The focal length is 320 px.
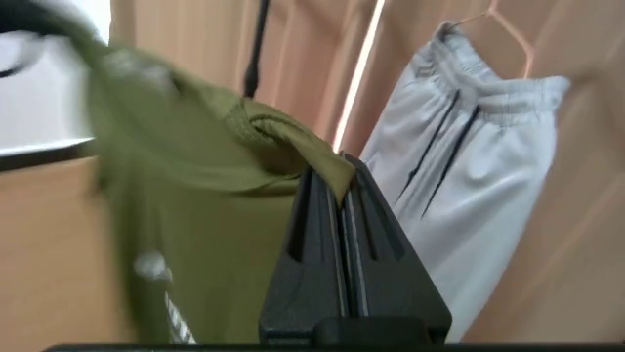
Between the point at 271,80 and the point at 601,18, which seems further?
the point at 271,80

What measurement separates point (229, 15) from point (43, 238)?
1.110 metres

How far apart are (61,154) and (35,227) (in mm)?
525

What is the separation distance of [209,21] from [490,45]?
682mm

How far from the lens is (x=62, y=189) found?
1424 mm

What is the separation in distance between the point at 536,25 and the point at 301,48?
0.434 metres

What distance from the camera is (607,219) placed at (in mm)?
508

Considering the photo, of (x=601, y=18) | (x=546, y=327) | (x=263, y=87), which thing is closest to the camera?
(x=601, y=18)

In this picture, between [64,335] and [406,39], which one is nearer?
[406,39]

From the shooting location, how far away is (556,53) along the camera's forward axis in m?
0.475

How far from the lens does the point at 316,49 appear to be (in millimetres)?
688

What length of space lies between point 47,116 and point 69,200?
47.3 cm

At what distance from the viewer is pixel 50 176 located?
1.484 meters

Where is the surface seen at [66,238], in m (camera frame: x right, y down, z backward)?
(-0.945, 0.234, -1.211)

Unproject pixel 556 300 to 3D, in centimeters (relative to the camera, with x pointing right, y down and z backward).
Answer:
(45.7, 22.9, -58.4)

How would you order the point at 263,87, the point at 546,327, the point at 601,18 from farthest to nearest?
the point at 263,87
the point at 546,327
the point at 601,18

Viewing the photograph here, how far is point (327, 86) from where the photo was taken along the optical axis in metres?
0.705

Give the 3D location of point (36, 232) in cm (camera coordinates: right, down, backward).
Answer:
(-106.3, 21.1, -121.0)

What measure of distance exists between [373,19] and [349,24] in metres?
0.053

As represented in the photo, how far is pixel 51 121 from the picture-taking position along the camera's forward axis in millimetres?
1531

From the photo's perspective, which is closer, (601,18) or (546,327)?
(601,18)

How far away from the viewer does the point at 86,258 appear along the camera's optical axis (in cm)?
114.6

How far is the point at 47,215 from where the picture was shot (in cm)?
128.6
